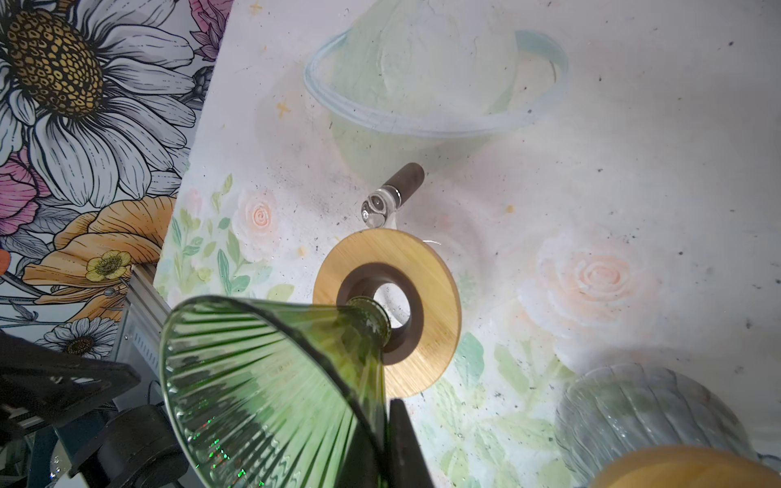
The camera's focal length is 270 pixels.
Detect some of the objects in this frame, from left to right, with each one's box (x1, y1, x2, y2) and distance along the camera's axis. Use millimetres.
1. round wooden dripper stand: [313, 228, 461, 398], 161 mm
2. clear ribbed glass: [556, 364, 757, 486], 185 mm

